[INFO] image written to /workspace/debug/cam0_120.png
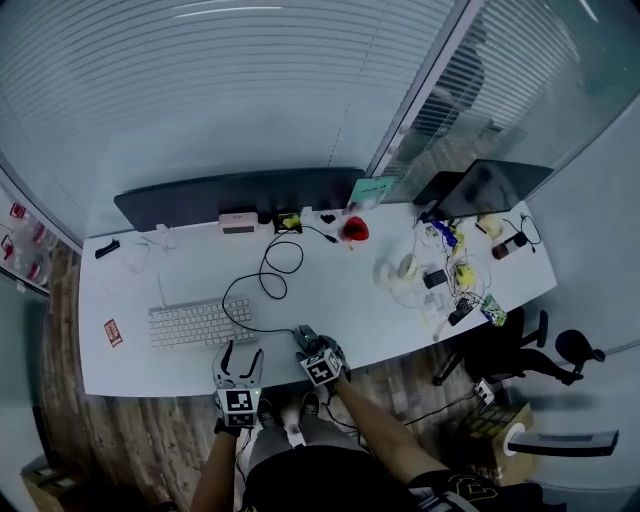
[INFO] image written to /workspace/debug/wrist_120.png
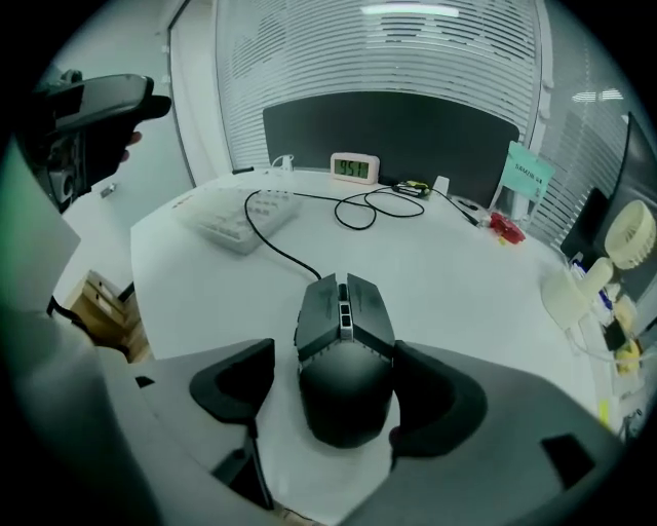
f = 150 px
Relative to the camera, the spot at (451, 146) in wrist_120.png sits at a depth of 27.7 centimeters.
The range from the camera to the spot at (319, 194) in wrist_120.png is 36.1 centimeters.
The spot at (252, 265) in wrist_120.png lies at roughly 18.9 centimeters from the camera.
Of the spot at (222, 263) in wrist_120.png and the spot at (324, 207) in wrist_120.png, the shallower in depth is the spot at (222, 263) in wrist_120.png.
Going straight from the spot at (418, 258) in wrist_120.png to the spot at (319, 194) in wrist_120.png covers 27.4 centimeters.
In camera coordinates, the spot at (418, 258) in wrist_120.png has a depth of 19.4 centimeters.
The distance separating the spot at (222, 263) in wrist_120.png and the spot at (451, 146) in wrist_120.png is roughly 54.9 centimeters.
